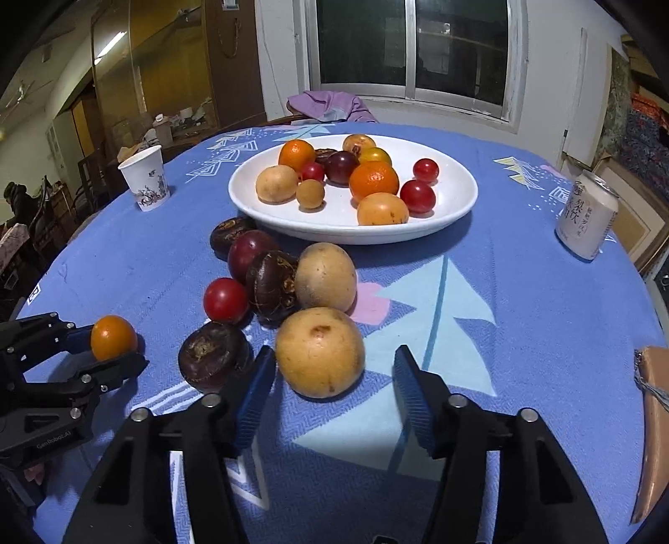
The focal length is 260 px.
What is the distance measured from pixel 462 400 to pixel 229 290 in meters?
0.133

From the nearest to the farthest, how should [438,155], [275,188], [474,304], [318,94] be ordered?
[474,304] → [275,188] → [438,155] → [318,94]

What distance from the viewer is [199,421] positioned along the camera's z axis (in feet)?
0.208

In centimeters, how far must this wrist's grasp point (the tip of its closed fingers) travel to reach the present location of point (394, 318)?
4.8

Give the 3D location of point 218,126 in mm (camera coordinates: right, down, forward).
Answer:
(-551, -745, 943)

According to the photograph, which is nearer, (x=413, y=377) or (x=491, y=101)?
(x=413, y=377)

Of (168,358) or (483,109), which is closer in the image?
(168,358)

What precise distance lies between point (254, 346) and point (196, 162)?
44.8 centimetres

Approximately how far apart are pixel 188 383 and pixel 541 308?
24.6 centimetres

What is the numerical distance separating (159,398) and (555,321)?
0.282 m

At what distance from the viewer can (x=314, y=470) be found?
0.322 ft

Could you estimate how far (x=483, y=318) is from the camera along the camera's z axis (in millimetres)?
153

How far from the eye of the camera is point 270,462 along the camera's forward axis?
101 mm

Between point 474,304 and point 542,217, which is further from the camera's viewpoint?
point 542,217

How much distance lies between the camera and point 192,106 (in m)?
1.109

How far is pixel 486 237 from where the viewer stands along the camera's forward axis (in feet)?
0.699

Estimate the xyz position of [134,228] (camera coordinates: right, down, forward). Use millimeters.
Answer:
(-270, -77, 262)

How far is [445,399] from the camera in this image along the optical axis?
7.7 cm

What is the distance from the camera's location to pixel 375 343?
0.146 meters

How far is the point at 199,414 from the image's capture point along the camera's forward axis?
66 mm

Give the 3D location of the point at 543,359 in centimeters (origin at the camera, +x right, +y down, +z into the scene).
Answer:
(13.8, 4.9, 12.5)

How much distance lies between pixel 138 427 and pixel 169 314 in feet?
0.431

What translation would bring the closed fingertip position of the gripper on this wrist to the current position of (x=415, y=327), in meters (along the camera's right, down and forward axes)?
(0.048, -0.011, 0.023)

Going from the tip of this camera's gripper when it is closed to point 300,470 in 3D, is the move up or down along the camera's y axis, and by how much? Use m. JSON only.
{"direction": "down", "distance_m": 0.051}

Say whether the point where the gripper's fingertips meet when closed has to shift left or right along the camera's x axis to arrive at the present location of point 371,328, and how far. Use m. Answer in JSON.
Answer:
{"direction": "right", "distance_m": 0.020}

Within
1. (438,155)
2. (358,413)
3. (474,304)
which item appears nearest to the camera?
(358,413)

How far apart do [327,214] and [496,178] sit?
0.279 metres
